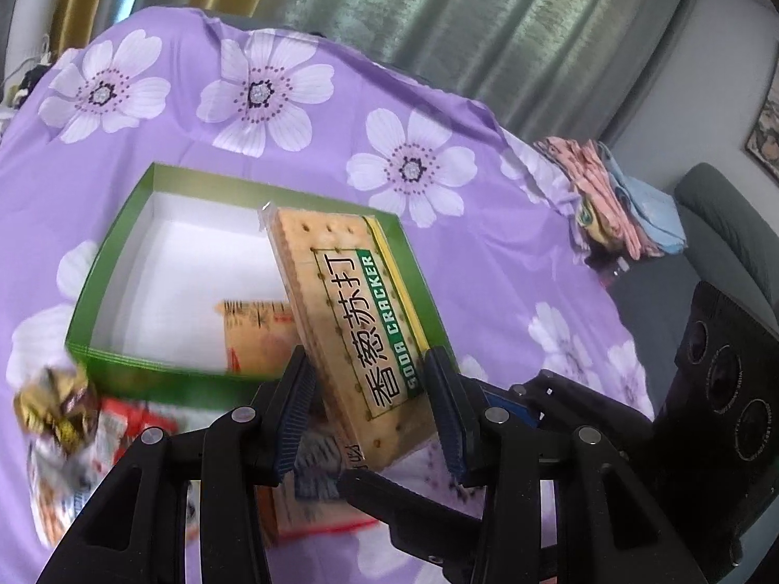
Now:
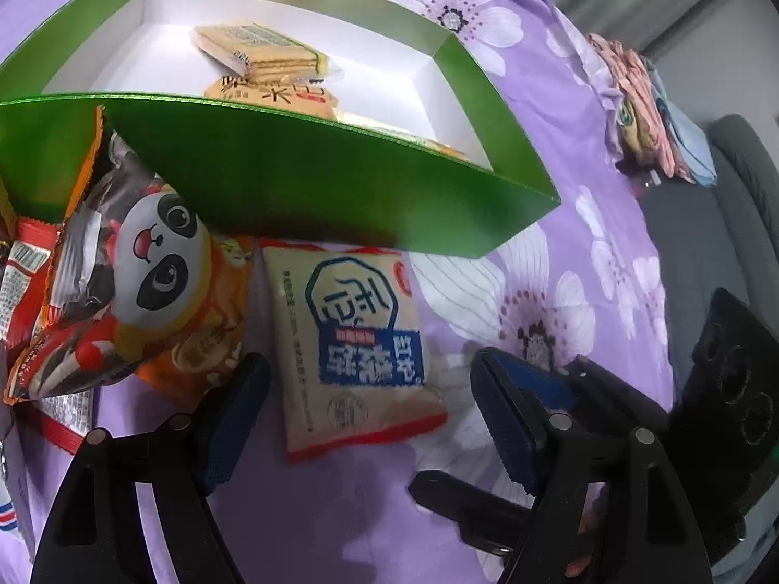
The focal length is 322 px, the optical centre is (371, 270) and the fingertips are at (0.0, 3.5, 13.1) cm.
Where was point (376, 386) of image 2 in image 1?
[329, 501]
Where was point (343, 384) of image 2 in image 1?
[309, 500]
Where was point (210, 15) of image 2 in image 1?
[206, 218]
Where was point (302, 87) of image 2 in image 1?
[279, 306]
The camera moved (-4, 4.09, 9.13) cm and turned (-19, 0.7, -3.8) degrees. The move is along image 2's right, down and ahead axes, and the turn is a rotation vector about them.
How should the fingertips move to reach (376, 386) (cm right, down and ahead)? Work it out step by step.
Match in image 1: (329, 501)
Lens distortion: too large to triangulate
Depth by eye ≈ 11.8 cm
Right of the camera ≈ 0.2 cm
Down from the camera ≈ 4.4 cm
From the fingertips = (right, down, depth) − fingertips = (0.2, 4.4, 11.8) − (0.0, 3.5, 13.1) = (0.2, 0.9, -1.3) cm
Between the fingers? yes
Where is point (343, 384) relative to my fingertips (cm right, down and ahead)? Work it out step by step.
Match in image 1: (309, 500)
Lens distortion: too large to triangulate
Depth by eye ≈ 11.2 cm
Right of the camera = (x − centre x) × depth / focal length = (343 − 371) × 11.2 / 322 = -1.0 cm
Down from the camera = (y − centre y) × depth / focal length = (384 − 270) × 11.2 / 322 = 4.0 cm
From the fingertips = (right, down, depth) − fingertips = (-1.0, 4.0, 11.2) − (0.0, 3.5, 13.1) = (-1.0, 0.5, -1.9) cm
Between the fingers? yes
